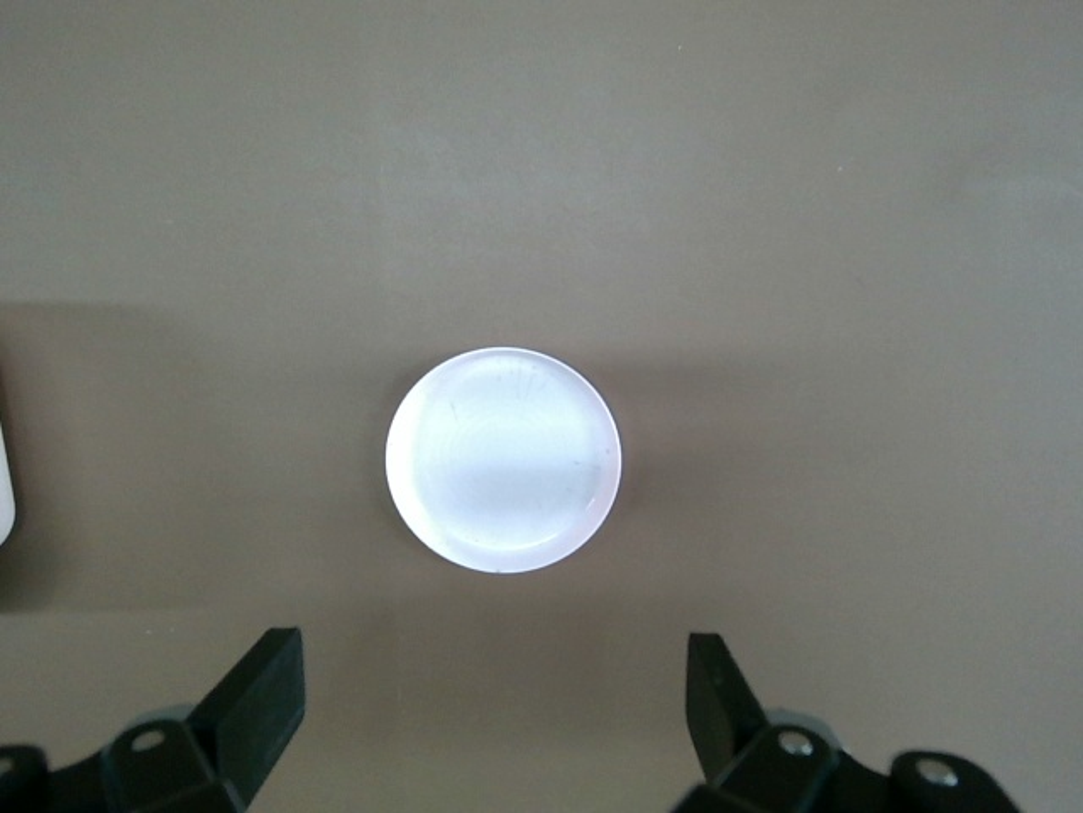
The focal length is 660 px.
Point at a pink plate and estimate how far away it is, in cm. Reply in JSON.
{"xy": [503, 461], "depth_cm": 53.1}
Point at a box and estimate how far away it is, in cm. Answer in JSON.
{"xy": [5, 476], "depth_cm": 50.9}
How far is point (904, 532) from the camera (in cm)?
55.3
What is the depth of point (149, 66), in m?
0.465
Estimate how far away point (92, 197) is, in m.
0.483
